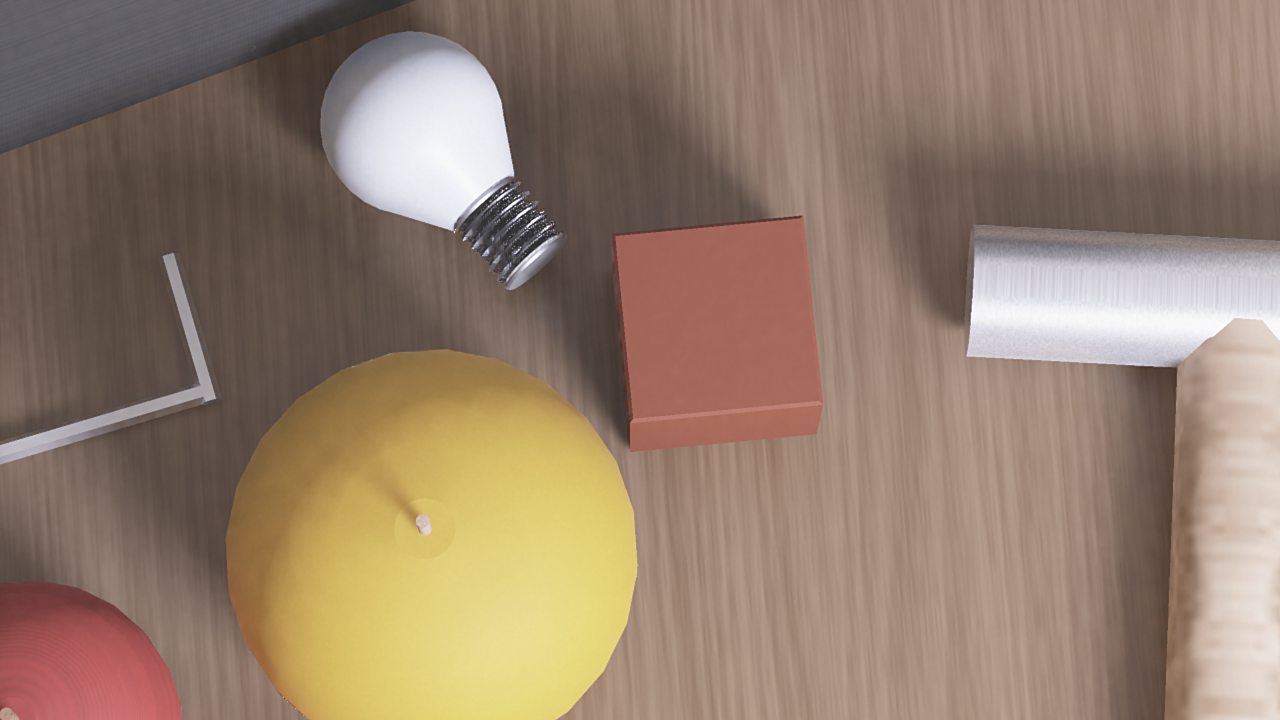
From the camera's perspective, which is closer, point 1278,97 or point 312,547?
point 312,547

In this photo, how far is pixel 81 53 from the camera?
39.82 inches

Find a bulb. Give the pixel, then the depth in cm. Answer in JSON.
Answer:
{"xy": [434, 148], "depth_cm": 102.9}

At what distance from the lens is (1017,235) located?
1039 mm

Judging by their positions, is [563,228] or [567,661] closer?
[567,661]

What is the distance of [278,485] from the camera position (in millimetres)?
988

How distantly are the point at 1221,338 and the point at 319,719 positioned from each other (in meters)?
0.195

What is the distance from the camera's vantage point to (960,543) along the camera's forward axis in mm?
1050

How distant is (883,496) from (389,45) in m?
0.136

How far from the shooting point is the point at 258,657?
1.001 meters

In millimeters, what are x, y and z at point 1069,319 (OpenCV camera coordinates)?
(86, -8, 1033)

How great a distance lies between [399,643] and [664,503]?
9.3 cm

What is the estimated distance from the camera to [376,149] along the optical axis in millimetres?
1029

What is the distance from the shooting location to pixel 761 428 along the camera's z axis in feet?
3.407

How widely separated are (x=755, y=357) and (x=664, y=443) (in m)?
0.037

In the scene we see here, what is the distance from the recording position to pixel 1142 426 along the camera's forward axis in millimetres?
1054

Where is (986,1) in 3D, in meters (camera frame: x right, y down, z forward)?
(0.072, -0.074, 1.069)
